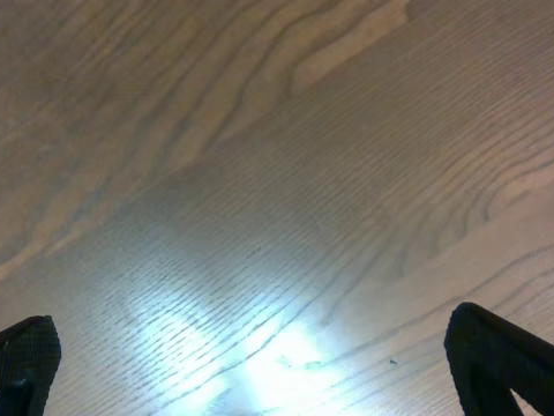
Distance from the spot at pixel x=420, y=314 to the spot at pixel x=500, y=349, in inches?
11.3 inches

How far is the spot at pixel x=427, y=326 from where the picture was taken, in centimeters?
35.0 centimeters

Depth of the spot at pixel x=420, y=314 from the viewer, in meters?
0.345 meters

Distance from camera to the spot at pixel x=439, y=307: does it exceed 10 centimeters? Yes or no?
yes

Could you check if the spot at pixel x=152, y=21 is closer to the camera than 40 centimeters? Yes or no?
yes

